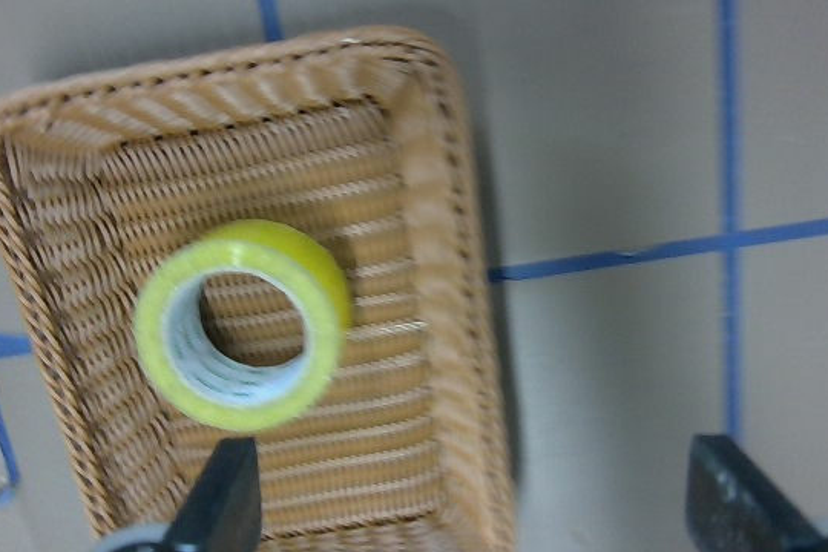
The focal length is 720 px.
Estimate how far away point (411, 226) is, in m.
0.411
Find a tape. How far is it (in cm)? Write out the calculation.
Pixel: (226, 393)
Endpoints: (152, 384), (341, 271)
Size in the image = √((341 − 152)² + (384 − 271)²) = 220 px
True size ≈ 12.1 cm
Distance from the camera = focal length × true size ÷ size in the image = 720 × 12.1 ÷ 220 = 39.6 cm
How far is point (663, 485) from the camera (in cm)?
47.2
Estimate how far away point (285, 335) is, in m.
0.445
